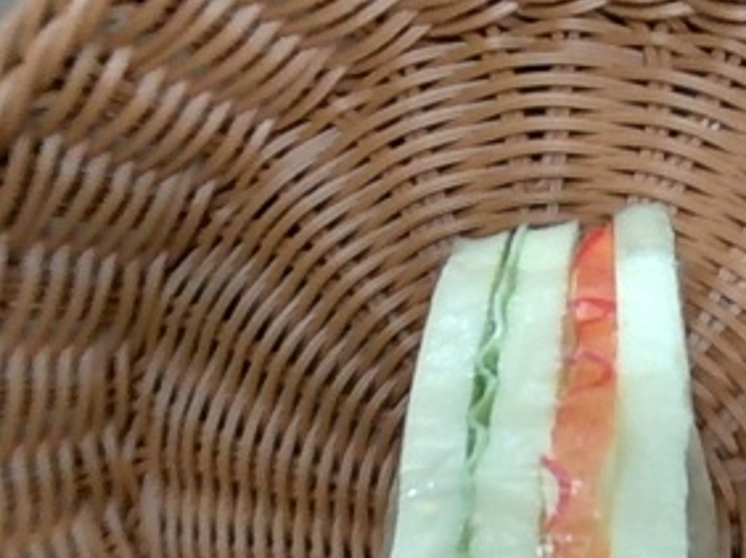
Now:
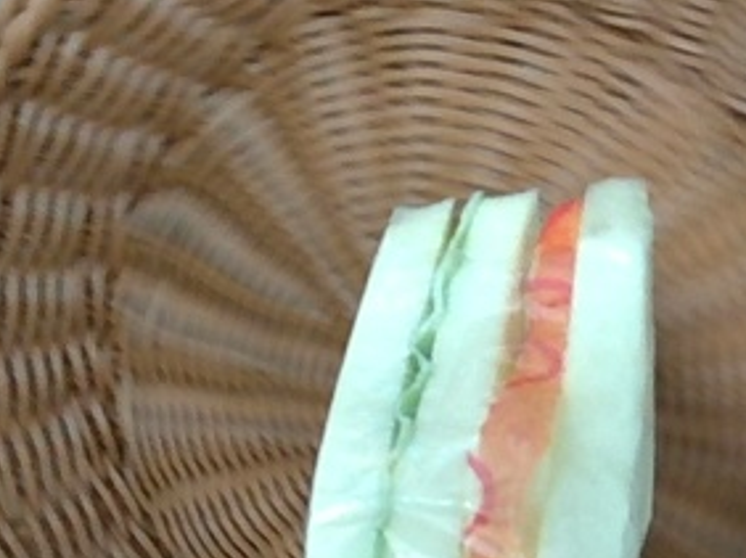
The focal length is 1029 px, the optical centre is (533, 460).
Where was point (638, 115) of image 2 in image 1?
out of view
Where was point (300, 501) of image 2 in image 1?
out of view
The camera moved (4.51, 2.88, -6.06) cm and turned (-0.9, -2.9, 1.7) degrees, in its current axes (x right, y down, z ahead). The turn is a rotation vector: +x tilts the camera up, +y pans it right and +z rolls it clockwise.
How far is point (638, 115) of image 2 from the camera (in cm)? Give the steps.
In image 1: out of view, so can't triangulate
Depth: about 27.2 cm
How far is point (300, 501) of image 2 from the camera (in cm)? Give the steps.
In image 1: out of view, so can't triangulate
Depth: about 31.5 cm
